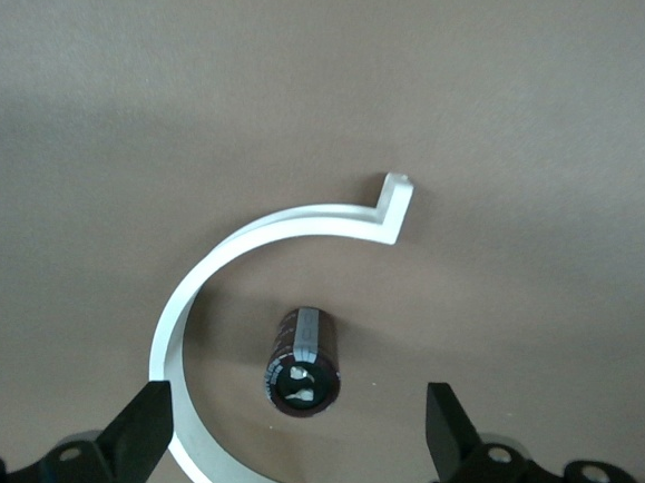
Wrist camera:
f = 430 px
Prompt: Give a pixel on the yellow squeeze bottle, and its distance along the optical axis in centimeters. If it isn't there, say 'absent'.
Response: absent

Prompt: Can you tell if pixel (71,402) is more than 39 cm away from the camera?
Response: no

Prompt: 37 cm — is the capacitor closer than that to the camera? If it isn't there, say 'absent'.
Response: yes

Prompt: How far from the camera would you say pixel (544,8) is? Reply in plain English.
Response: Its depth is about 17.5 cm.

